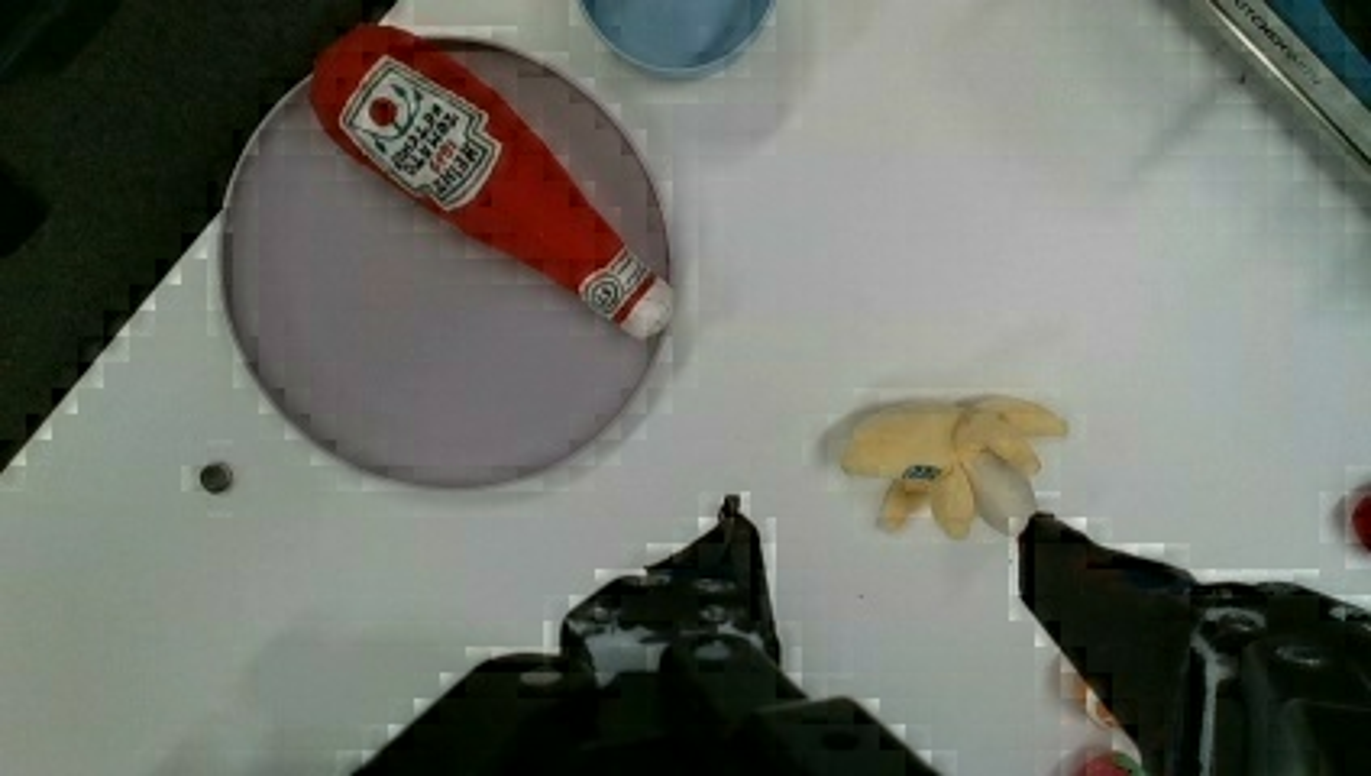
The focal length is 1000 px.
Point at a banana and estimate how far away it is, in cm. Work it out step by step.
Position in the image: (945, 454)
Opposite edges: (846, 473), (1040, 463)
Size in pixels = √((1040 − 846)² + (473 − 463)²) = 194 px
Actual size ≈ 11.4 cm
Depth = focal length × actual size / size in pixels = 1000 × 11.4 / 194 = 58.8 cm
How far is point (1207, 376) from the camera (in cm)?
61.6
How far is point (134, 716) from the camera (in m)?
0.575
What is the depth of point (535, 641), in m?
0.588
